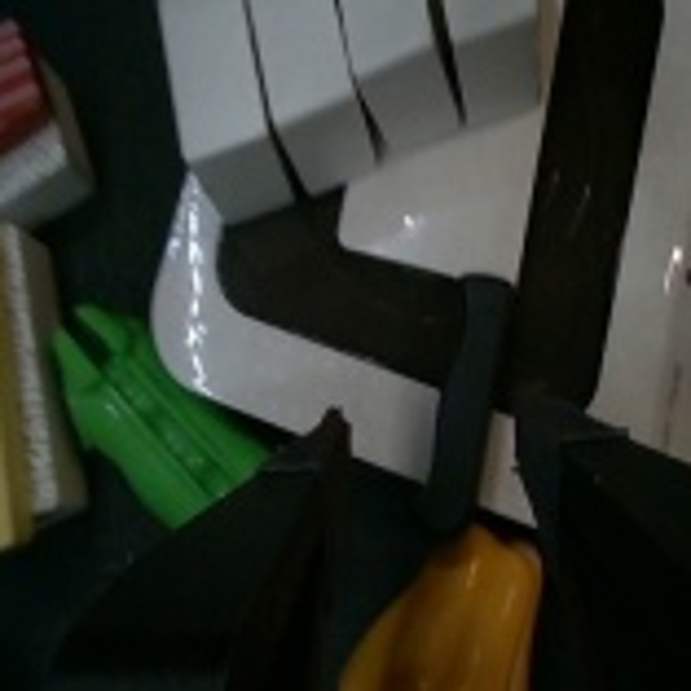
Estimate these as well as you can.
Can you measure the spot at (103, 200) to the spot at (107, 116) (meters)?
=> 0.025 meters
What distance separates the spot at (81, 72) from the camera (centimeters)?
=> 27.6 centimeters
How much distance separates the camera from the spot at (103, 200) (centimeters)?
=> 26.6 centimeters
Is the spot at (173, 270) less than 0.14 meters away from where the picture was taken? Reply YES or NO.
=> NO
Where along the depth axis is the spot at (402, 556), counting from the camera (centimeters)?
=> 23.0 centimeters
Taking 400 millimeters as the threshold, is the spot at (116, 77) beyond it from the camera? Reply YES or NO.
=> NO
